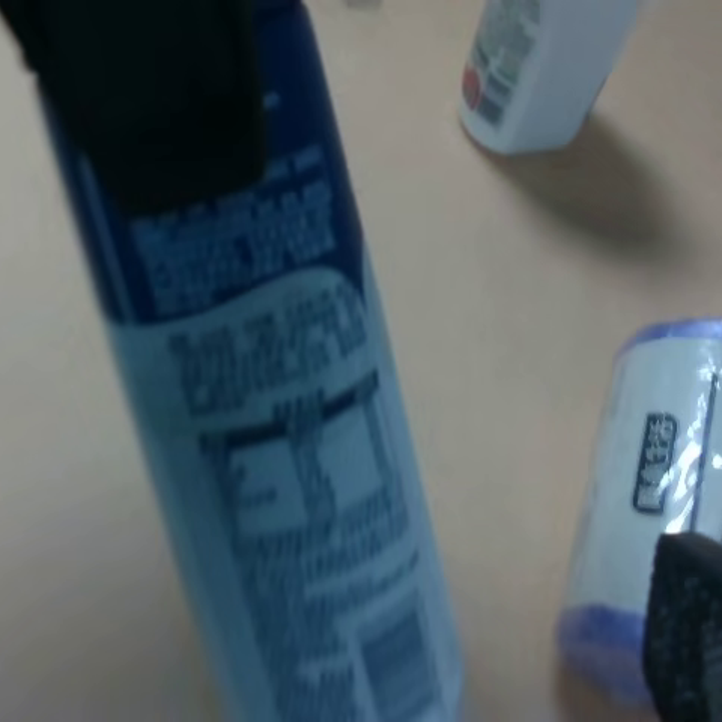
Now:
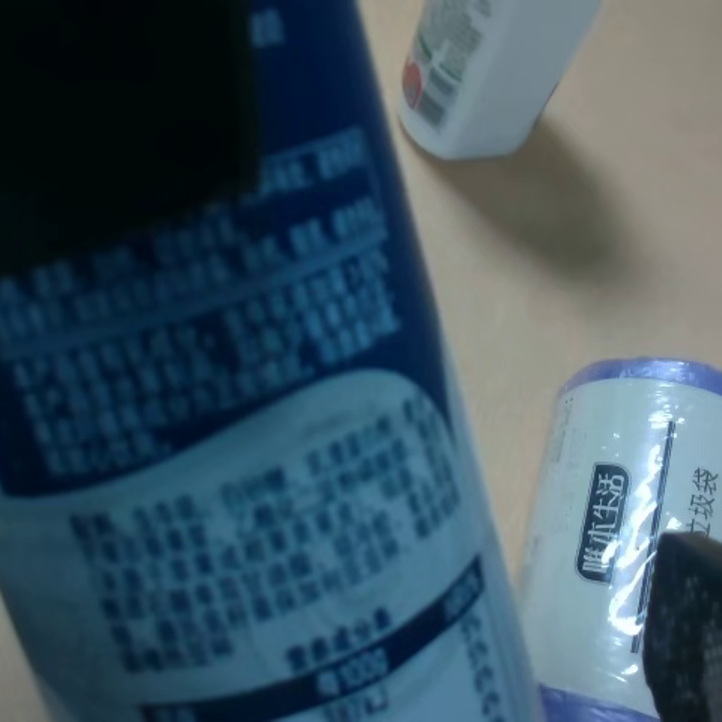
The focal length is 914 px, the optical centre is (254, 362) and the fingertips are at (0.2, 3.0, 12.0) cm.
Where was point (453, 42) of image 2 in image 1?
[508, 49]
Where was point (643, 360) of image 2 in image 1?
[688, 321]
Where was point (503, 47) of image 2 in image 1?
[553, 50]
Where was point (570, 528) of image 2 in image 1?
[626, 471]
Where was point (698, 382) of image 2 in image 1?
out of view
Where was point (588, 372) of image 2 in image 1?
[638, 335]
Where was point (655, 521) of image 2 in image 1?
[701, 461]
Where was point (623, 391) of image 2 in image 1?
[670, 349]
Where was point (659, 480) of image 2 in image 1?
[704, 425]
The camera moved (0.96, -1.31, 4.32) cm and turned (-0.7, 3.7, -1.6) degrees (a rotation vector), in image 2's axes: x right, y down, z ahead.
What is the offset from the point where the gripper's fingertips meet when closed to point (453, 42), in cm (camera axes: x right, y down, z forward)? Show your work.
Match in image 1: (508, 49)
Lens distortion: small
Without the rotation = (508, 49) rotated by (0.7, -3.7, 1.6) degrees = (455, 48)
Parallax in y = 48 - 42 = 6 px, too small to triangulate
Depth ≈ 32.8 cm
Right of the camera = (x - centre x) * depth / focal length = (453 - 254) * 32.8 / 914 = 7.1 cm
Down from the camera = (y - centre y) * depth / focal length = (42 - 362) * 32.8 / 914 = -11.5 cm
Offset = (right, down, depth) - fingertips = (7.1, -11.5, 32.8) - (0.2, 3.0, 12.0) = (6.9, -14.5, 20.8) cm
If I closed now, would that point be between the fingertips? no
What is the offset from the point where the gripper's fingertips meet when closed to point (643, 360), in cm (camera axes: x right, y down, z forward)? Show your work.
Match in image 1: (688, 321)
Lens distortion: small
Without the rotation = (688, 321) rotated by (0.7, -3.7, 1.6) degrees = (619, 322)
Parallax in y = 322 - 360 = -38 px
Pixels from centre = 322 - 362 = -40 px
Depth = (focal length * move down - pixels from centre * move ahead) / parallax = (914 * (-1.31) - (-40) * 4.32) / (-38) = (-1197.34 - (-172.8)) / (-38) = -1024.54 / (-38) = 27.0 cm
Right of the camera = (x - centre x) * depth / focal length = (643 - 254) * 27.0 / 914 = 11.5 cm
Down from the camera = (y - centre y) * depth / focal length = (360 - 362) * 27.0 / 914 = -0.1 cm
Offset = (right, down, depth) - fingertips = (11.5, -0.1, 27.0) - (0.2, 3.0, 12.0) = (11.3, -3.1, 15.0) cm
If I closed now, would that point be between the fingertips? no
